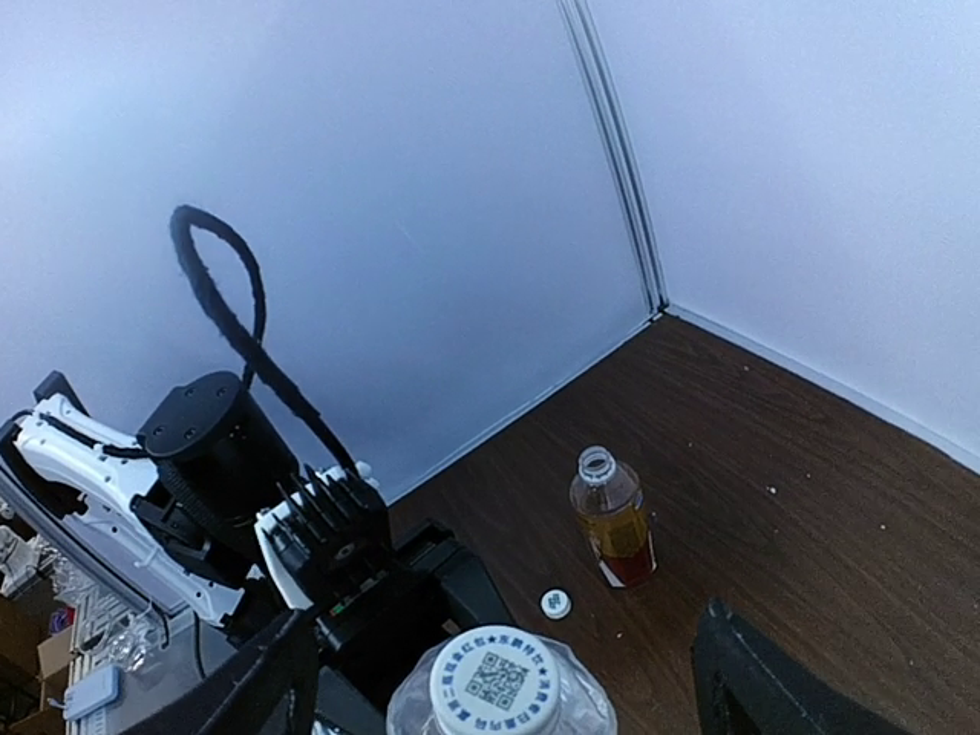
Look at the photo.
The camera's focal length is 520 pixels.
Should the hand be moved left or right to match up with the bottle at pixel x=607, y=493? Easy: right.
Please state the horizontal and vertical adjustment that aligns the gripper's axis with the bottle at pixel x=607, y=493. Move the gripper 91 millimeters right and 186 millimeters down.
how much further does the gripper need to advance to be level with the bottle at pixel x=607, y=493 About 287 millimeters.
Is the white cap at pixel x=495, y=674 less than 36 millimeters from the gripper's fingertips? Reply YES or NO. YES.
